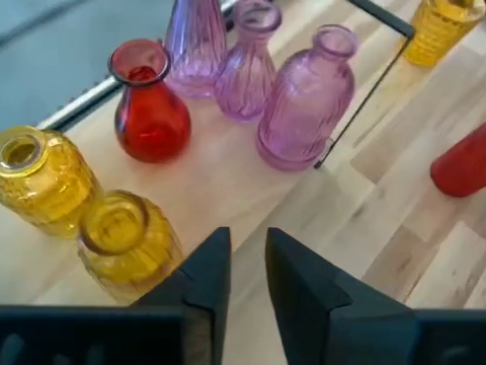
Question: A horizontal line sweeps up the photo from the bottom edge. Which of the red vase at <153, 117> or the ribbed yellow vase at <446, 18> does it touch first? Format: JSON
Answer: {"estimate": "the red vase"}

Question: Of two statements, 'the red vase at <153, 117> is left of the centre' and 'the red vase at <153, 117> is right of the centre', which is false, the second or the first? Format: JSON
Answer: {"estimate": "the second"}

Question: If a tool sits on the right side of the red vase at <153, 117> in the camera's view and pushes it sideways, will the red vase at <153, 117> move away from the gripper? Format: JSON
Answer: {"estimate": "yes"}

